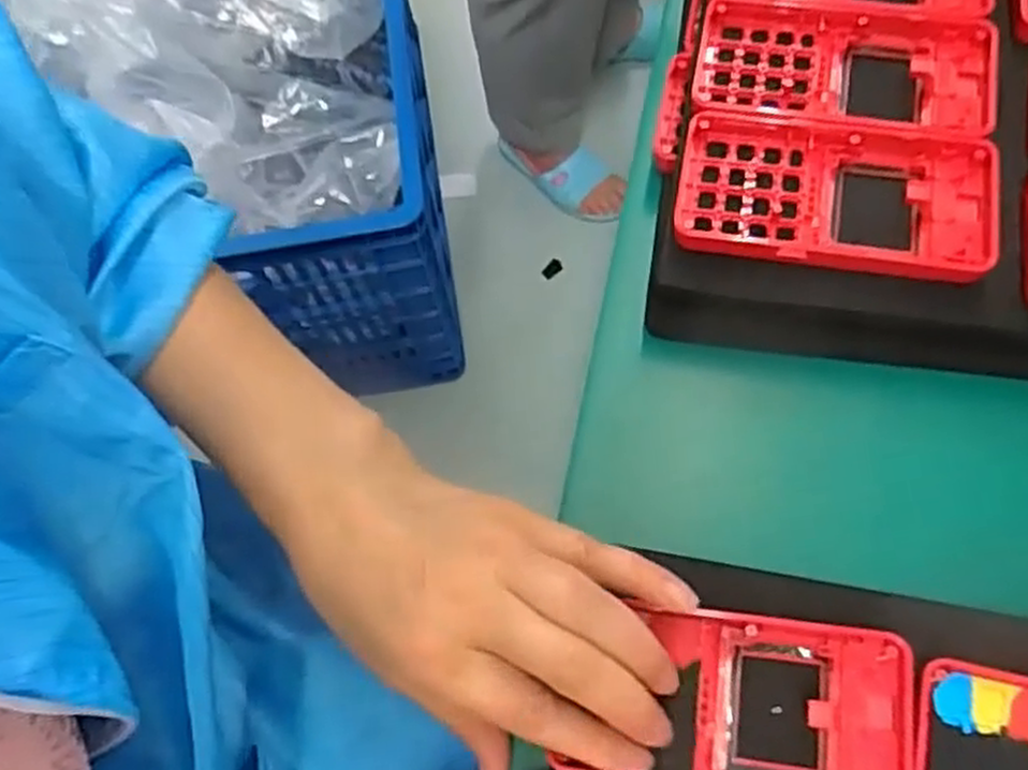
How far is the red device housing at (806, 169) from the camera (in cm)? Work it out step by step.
Opposite edges: (678, 181), (1000, 215)
Physical span ≈ 13.1 cm
Span in the image = √((1000 − 678)² + (215 − 181)²) = 324 px
Focal length ≈ 840 px
Depth = focal length × physical span ÷ span in the image = 840 × 13.1 ÷ 324 = 34.0 cm
